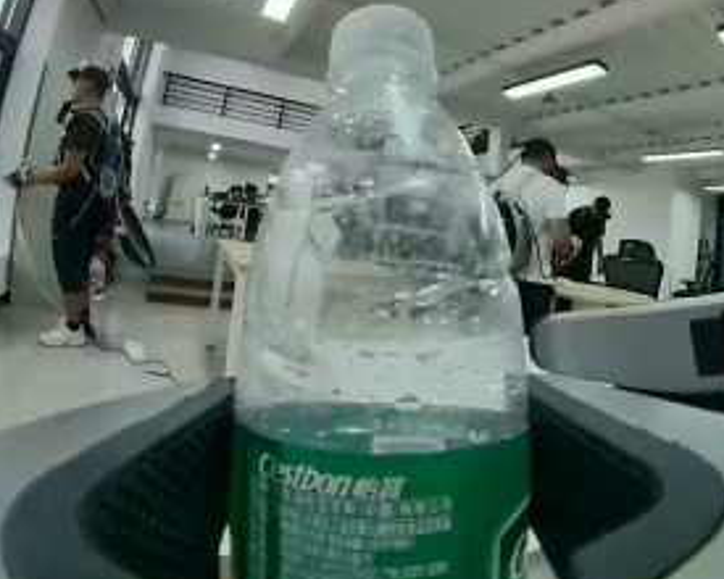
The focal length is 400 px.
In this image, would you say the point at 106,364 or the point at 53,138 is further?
the point at 53,138

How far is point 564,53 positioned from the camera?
3.053 meters

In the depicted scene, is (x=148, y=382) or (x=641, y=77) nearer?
(x=148, y=382)

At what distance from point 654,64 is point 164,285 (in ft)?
16.972

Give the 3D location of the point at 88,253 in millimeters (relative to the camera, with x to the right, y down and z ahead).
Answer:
(-1600, -141, 2087)

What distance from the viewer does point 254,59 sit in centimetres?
370.3

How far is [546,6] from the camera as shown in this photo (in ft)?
7.689

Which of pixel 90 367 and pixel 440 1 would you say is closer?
pixel 90 367

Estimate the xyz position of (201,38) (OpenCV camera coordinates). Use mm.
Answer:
(-1723, -2540, 3423)

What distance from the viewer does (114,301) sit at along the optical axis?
3.137 metres

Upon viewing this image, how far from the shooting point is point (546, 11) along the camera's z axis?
2419 millimetres

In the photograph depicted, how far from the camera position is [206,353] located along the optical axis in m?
2.519

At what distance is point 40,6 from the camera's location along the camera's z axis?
6.497ft

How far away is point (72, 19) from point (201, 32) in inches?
55.11

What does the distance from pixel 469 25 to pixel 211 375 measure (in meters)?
3.348

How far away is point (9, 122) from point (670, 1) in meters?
4.695

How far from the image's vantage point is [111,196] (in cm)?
207.5
